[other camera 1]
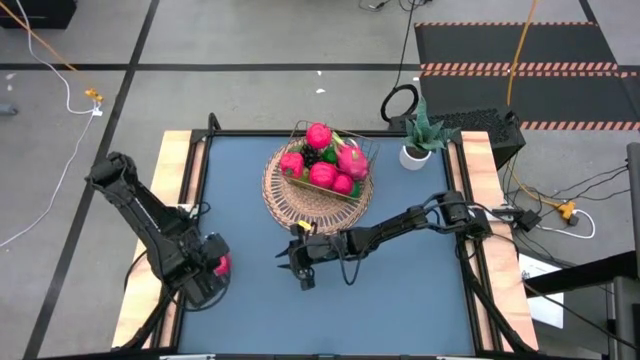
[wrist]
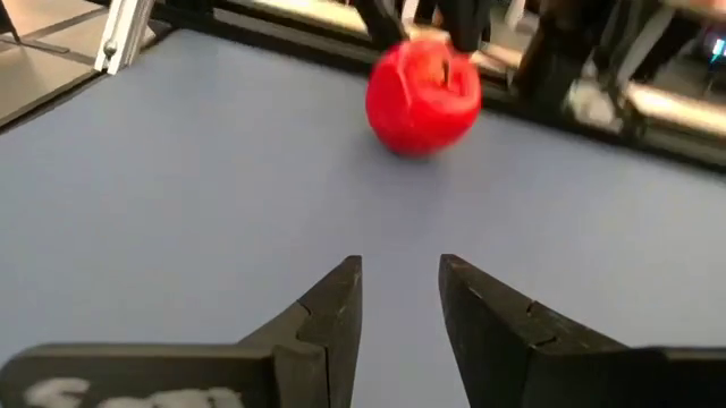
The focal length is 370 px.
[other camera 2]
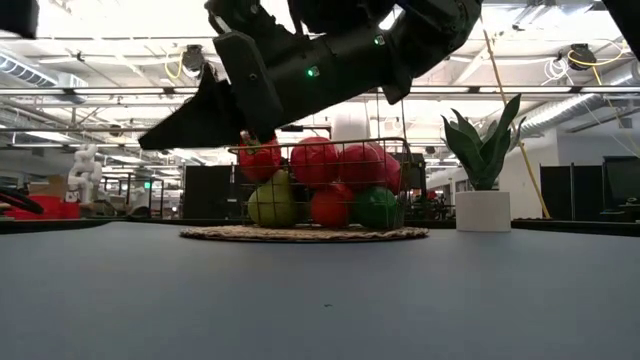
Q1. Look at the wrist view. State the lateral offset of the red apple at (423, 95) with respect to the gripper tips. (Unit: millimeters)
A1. 28 mm right.

